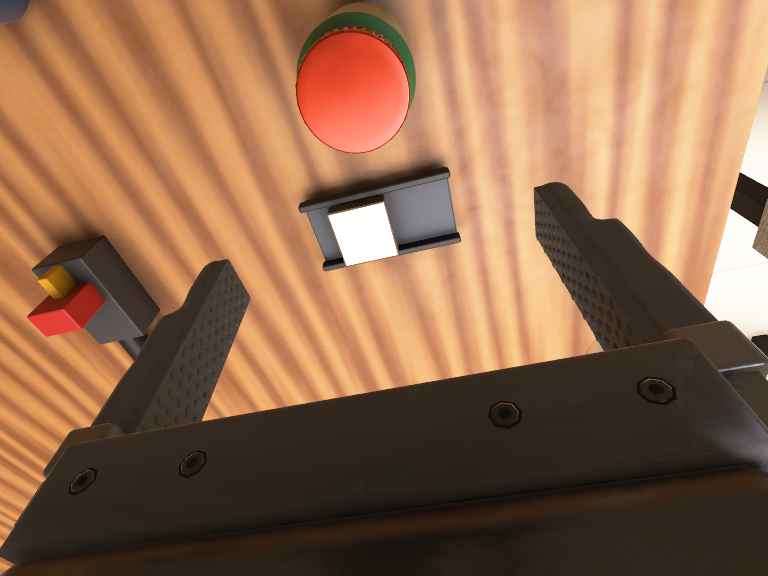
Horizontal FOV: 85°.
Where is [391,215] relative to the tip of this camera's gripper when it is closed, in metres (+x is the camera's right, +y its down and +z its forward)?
(0.009, -0.056, 0.256)

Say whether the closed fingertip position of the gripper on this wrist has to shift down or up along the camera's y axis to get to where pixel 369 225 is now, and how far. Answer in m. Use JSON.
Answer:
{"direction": "up", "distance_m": 0.043}

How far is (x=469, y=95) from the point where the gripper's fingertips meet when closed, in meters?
0.260

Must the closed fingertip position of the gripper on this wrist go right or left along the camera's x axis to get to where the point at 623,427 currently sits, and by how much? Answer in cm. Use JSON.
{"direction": "right", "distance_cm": 3.3}

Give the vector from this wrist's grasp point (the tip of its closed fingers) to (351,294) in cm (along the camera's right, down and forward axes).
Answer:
(-3.6, 2.2, 32.7)

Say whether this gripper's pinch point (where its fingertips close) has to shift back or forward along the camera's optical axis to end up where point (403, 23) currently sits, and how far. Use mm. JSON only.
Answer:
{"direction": "forward", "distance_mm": 169}

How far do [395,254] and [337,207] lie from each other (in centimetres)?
7.2

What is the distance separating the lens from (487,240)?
0.439 m

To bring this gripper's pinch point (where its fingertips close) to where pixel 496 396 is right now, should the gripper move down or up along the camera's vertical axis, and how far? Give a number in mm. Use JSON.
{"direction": "down", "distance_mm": 32}

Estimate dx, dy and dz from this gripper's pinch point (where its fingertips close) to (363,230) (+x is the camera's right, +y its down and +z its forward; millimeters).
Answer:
(-18, -39, 238)

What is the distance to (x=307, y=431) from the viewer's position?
0.222 ft

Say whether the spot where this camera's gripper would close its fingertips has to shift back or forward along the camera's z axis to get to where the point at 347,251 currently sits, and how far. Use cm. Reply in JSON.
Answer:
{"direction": "forward", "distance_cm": 25.2}

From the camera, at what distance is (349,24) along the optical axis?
0.744ft

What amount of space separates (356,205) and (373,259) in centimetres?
5.8

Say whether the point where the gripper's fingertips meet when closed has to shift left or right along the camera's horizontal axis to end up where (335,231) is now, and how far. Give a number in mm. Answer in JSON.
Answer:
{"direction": "left", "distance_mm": 44}

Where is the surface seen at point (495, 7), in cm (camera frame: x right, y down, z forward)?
(8.4, -21.2, 31.7)

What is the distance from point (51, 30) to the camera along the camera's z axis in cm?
32.4

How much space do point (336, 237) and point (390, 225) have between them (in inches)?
2.07

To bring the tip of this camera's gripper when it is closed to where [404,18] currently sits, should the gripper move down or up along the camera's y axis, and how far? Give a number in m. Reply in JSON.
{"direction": "up", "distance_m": 0.192}

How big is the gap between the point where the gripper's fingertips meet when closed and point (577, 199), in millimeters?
67
